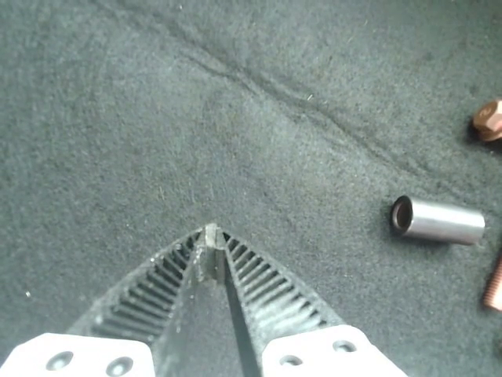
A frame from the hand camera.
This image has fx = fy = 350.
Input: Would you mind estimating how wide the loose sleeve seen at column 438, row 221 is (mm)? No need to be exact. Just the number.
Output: 16
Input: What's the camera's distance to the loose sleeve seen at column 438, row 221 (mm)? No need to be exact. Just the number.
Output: 148
